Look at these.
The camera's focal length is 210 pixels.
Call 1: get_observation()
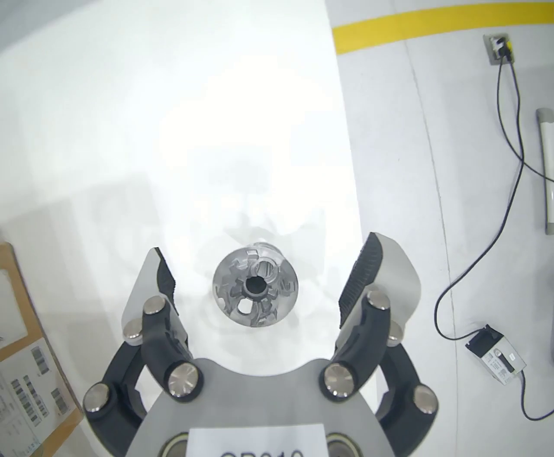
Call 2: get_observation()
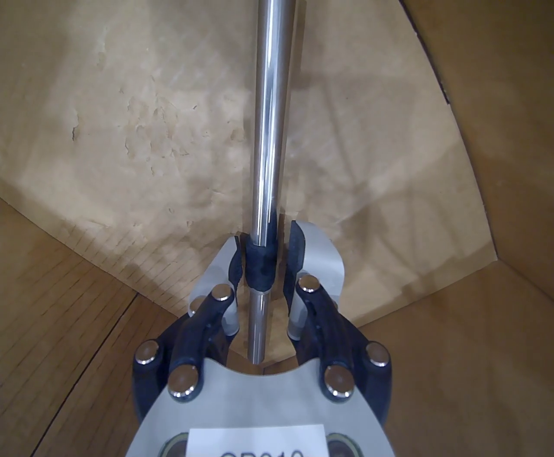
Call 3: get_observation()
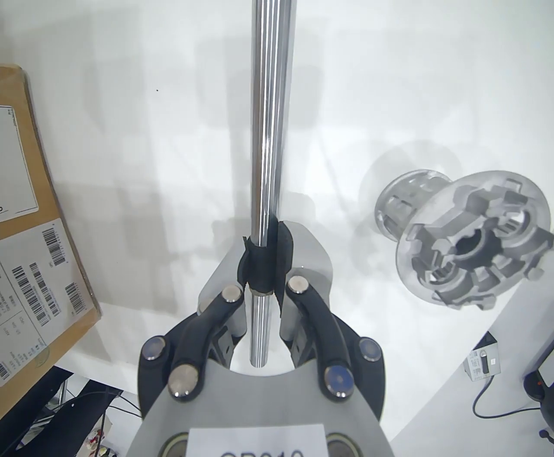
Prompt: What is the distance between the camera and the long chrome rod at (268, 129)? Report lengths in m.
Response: 0.085 metres.

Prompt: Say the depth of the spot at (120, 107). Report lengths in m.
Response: 0.131 metres.

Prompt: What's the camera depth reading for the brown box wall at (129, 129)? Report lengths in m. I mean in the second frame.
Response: 0.098 metres.

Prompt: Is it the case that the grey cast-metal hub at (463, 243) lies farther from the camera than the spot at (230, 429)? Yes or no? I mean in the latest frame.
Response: Yes.

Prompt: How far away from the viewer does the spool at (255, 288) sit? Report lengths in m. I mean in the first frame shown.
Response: 0.138 metres.

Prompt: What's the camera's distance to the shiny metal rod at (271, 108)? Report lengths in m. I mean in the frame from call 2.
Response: 0.081 metres.

